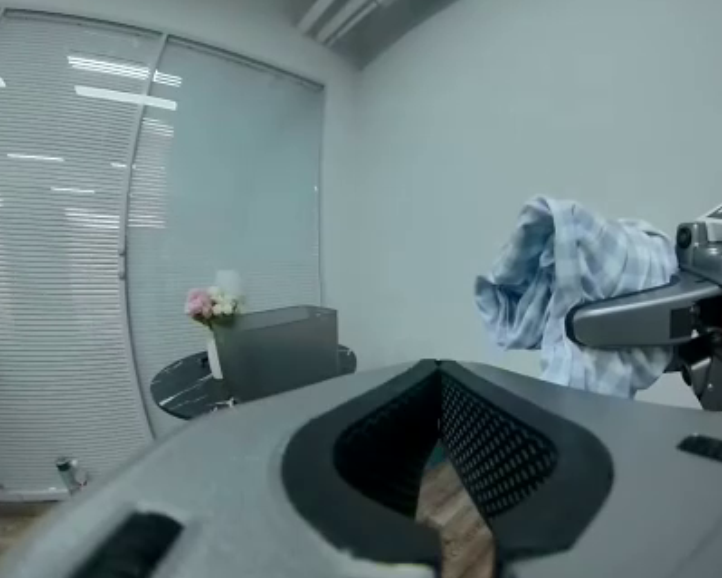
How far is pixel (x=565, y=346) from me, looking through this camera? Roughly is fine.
The camera is 6 inches from pixel (x=565, y=346).
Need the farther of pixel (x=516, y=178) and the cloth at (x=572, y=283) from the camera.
pixel (x=516, y=178)
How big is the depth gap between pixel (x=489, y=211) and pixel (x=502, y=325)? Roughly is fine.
My estimate is 36 inches.
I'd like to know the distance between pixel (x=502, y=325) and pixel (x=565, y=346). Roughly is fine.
About 4 inches apart.
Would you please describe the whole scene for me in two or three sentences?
A dark grey gripper on the right holds up a bunched piece of light blue and white checked fabric in front of a plain pale wall. On the left, a round dark table with pale markings holds a vase of pink and white flowers and a grey box-like object, in front of a glass partition with blinds. A large grey machine surface with a black-rimmed, mesh-sided opening fills the foreground.
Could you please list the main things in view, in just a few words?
Checked fabric, gripper, flowers, vase, dark table, grey box, blinds.
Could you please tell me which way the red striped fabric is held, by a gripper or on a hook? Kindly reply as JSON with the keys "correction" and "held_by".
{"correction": "The fabric is light blue and white with a checked pattern, not red and striped.", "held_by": "gripper"}
